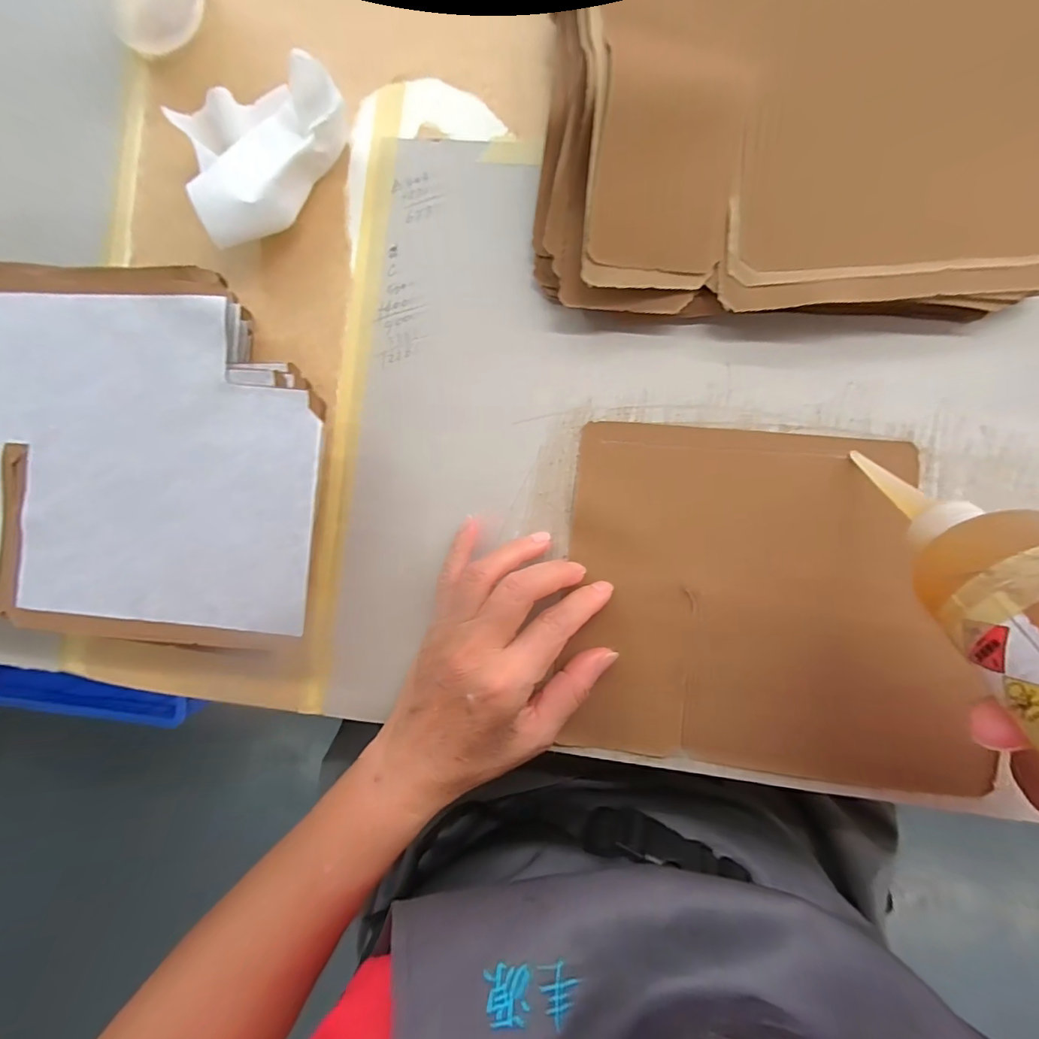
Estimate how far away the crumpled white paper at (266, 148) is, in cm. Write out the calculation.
Opposite edges: (186, 186), (345, 114)
Actual size ≈ 10.3 cm
Size in the image = √((345 - 186)² + (186 - 114)²) = 175 px
Focal length ≈ 460 px
Depth = focal length · actual size / size in the image = 460 · 10.3 / 175 = 27.1 cm
